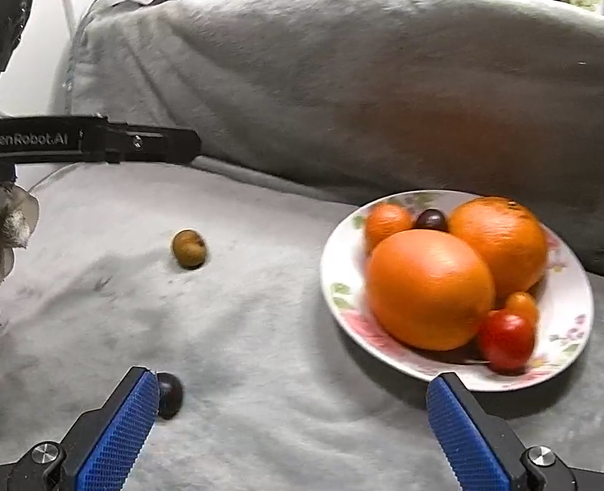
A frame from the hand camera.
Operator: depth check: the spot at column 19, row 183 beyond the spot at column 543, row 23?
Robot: Yes
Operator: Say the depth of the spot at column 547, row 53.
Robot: 7.6 inches
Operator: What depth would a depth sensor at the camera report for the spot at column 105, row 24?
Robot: 15.3 inches
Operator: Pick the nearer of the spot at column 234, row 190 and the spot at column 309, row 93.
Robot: The spot at column 309, row 93
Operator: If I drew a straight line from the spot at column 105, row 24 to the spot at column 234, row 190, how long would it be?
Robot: 11.5 inches
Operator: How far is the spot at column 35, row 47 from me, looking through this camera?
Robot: 15.2 inches
